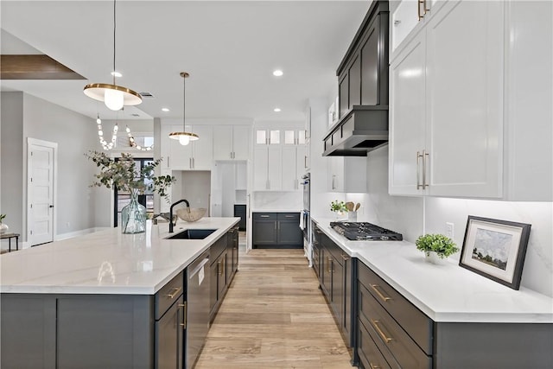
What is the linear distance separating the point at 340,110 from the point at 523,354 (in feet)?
8.71

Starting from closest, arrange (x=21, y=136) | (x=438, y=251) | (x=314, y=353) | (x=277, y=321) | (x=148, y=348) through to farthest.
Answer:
1. (x=148, y=348)
2. (x=438, y=251)
3. (x=314, y=353)
4. (x=277, y=321)
5. (x=21, y=136)

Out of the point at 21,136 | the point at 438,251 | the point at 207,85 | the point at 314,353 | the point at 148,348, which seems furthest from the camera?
the point at 21,136

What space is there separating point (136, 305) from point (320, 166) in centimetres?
395

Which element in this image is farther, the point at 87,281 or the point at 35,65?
the point at 35,65

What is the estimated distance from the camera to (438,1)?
1490 mm

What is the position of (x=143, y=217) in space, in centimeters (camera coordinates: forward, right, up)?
(271, -125, -31)

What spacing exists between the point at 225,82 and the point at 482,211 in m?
3.67

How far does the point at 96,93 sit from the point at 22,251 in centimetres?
123

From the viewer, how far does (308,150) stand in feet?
17.1

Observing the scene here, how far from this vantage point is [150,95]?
4.89 m

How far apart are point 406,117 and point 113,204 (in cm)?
804

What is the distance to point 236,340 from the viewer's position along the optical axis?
2537 millimetres

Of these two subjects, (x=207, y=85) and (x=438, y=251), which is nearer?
(x=438, y=251)

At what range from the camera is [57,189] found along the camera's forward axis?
21.6 ft

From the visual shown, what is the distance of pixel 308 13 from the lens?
2.56m

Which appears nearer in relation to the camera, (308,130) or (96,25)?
(96,25)

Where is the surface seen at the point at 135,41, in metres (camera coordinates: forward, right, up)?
(3.02, -1.49, 1.50)

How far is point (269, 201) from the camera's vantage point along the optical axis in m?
6.97

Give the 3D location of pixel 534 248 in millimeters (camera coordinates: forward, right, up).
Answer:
(1253, 1125, -279)

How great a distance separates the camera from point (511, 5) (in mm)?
1058

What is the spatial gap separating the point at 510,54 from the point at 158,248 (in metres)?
2.22

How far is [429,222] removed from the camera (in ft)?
6.85
